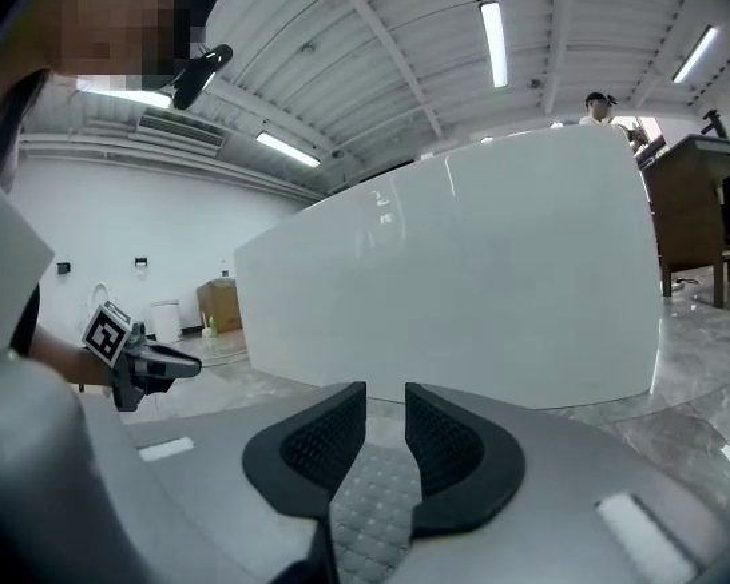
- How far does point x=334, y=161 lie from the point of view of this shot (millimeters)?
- approx. 3398 mm
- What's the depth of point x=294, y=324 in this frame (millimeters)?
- approx. 632 mm
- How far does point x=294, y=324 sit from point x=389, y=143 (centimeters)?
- approx. 376.3 cm
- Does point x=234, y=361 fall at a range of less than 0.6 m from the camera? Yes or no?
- no
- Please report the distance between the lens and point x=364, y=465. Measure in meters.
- approx. 0.278 m
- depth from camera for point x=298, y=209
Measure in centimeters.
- approx. 423.2 cm
